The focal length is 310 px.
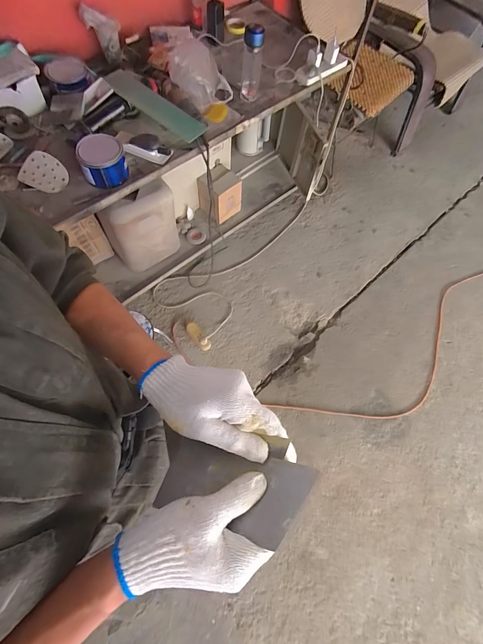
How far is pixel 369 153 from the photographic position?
2180mm

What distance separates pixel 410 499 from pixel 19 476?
4.877 feet

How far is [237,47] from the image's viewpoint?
1328mm

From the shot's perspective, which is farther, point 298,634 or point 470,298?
point 470,298

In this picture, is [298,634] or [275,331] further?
[275,331]

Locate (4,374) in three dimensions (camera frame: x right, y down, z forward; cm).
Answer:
(-17.5, 3.9, 23.2)

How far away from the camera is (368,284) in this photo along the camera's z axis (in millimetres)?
1767

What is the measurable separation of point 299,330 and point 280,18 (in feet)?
4.795

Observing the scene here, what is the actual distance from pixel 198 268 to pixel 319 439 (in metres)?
1.035

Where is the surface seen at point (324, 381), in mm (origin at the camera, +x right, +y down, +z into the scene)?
(393, 283, 1496)

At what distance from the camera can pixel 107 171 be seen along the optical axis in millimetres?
918

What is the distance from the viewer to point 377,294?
68.54 inches

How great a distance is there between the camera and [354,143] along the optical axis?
2.237m

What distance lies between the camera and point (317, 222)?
1873 mm

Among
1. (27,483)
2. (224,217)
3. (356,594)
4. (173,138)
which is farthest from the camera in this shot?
(224,217)

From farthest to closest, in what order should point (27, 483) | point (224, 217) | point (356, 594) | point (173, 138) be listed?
point (224, 217) → point (356, 594) → point (173, 138) → point (27, 483)

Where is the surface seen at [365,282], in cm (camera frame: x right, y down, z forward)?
(70.2, -22.5, 177.4)

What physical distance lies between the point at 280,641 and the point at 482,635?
0.725 m

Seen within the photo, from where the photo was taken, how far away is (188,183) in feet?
5.239

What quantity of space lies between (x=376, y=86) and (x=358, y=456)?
1.914 metres

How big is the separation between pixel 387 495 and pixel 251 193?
1.591 metres

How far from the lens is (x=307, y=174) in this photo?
159.5 cm
